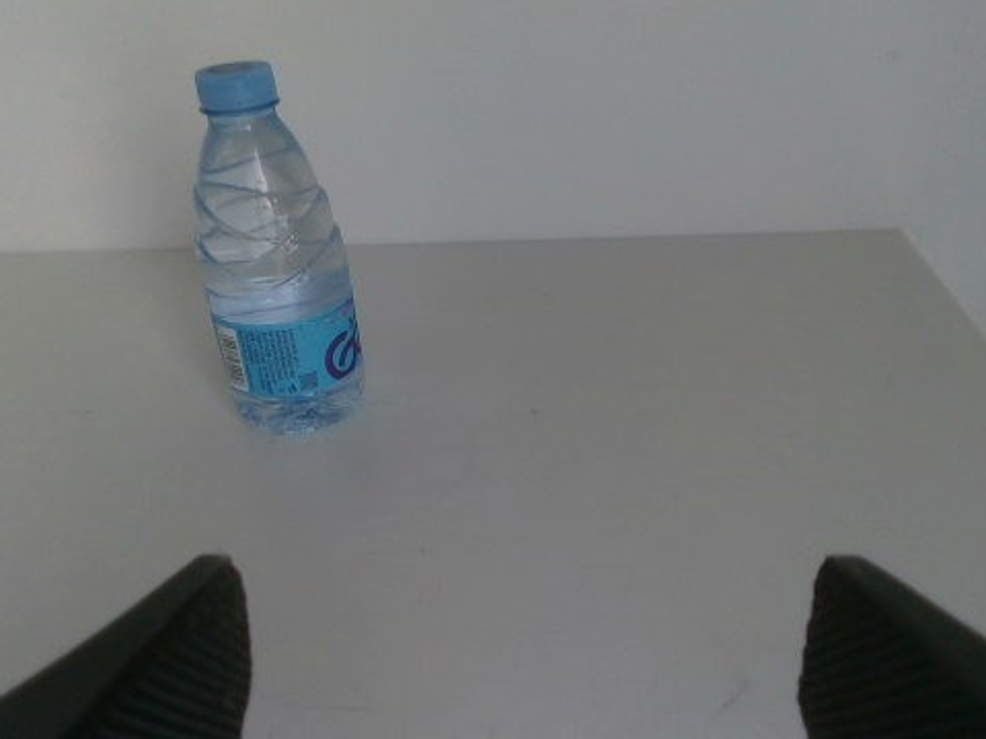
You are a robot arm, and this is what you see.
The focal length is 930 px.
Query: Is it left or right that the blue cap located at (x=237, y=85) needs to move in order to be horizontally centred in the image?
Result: Right
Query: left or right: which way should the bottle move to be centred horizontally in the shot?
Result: Right
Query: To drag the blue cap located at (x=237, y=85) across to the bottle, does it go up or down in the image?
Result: Down
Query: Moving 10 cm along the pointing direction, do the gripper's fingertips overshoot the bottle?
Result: No
